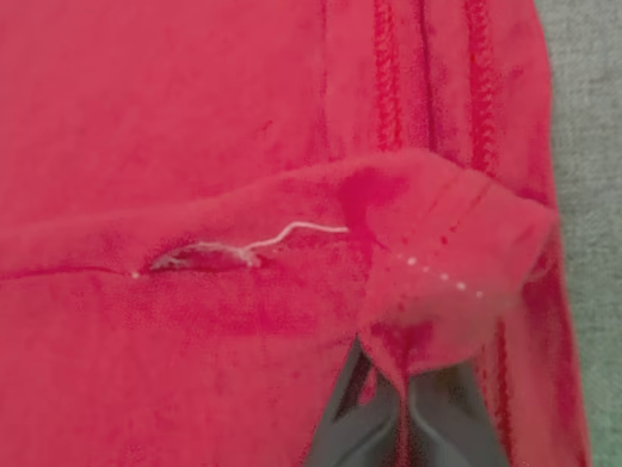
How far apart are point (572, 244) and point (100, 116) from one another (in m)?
0.120

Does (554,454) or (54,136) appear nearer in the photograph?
(554,454)

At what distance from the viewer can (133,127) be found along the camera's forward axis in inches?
5.93

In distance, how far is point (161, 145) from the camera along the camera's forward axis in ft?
0.472

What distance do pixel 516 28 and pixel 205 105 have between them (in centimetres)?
7.3

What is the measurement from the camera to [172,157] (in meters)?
0.141

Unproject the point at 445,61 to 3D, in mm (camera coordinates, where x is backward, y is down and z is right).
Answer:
(-118, -36, 28)

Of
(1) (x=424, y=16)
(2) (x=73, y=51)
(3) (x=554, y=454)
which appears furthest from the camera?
(2) (x=73, y=51)

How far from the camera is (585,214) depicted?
10.1cm

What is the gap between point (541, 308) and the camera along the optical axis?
0.315 ft

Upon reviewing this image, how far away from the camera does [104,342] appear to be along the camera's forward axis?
0.138 meters

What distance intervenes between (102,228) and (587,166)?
0.349 ft

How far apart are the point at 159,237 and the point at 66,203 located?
35 mm

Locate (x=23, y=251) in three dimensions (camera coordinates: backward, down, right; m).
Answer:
(-0.154, 0.004, -0.070)

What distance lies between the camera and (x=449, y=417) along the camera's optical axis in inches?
2.95

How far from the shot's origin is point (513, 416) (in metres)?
0.091

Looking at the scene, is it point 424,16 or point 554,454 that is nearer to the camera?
point 554,454

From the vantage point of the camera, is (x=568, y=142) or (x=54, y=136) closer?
(x=568, y=142)

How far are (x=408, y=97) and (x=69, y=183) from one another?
3.54 inches

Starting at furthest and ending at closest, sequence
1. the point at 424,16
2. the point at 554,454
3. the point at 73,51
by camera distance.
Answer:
the point at 73,51 → the point at 424,16 → the point at 554,454

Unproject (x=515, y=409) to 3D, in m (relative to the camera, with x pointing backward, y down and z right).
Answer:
(-0.092, 0.028, 0.033)

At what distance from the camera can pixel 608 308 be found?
9.5 cm

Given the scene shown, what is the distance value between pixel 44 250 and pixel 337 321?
0.081 m
